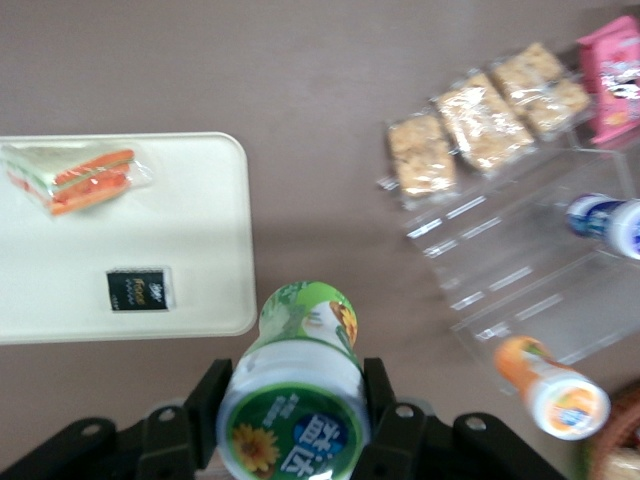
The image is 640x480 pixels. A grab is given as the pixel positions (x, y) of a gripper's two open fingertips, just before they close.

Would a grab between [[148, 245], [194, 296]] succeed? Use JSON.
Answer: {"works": false, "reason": "slips"}

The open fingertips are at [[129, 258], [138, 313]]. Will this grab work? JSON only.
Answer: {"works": true}

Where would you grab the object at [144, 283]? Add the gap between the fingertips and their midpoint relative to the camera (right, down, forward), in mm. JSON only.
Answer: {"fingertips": [[129, 257], [170, 311]], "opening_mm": 88, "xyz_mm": [-230, 58, 507]}

